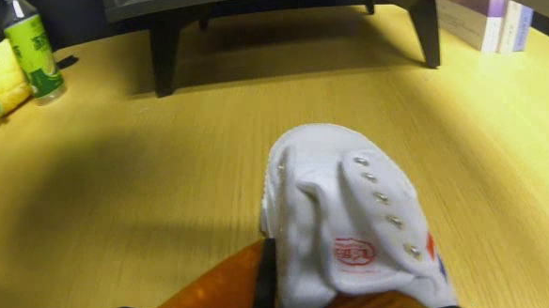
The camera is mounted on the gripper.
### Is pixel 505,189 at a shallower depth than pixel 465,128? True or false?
True.

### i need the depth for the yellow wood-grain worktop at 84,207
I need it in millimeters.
216 mm.

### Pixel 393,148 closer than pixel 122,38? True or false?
True.

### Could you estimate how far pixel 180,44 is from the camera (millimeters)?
449 mm.

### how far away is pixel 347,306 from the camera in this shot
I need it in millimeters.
89 mm.

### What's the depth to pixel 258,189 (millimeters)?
220 mm.

